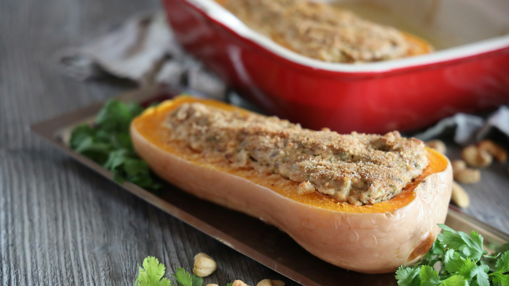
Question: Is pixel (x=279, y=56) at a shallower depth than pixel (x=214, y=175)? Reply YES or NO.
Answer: NO

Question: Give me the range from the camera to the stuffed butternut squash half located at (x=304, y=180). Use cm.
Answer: 39.6

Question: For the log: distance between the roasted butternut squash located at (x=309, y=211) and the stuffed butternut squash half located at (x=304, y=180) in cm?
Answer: 2.0

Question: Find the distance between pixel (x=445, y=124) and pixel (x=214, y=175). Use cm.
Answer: 22.8

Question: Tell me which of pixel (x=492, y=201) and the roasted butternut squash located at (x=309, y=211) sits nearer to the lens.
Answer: roasted butternut squash located at (x=309, y=211)

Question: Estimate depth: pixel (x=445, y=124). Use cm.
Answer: 56.5

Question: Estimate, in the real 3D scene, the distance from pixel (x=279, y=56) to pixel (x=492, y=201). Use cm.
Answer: 18.5

